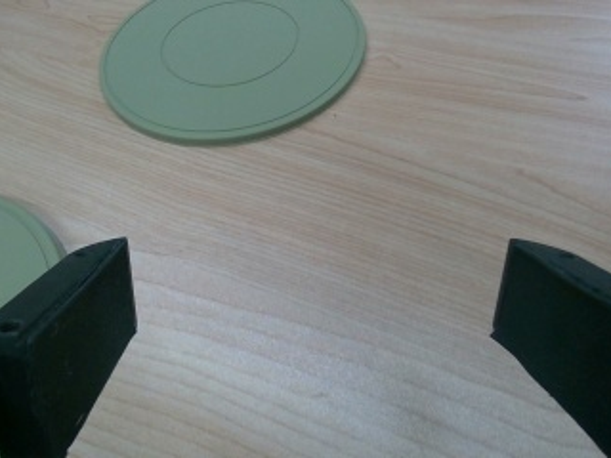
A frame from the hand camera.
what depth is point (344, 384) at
Along the camera's viewing axis, point (344, 384) is 5.8in out.
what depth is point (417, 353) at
Along the camera's viewing axis, point (417, 353) is 6.0in out.
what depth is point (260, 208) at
Along the camera's viewing axis, point (260, 208) is 7.4in out.
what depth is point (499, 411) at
Along the camera's viewing axis, point (499, 411) is 5.6in out.
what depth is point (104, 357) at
Along the camera's viewing axis, point (104, 357) is 3.0in out.
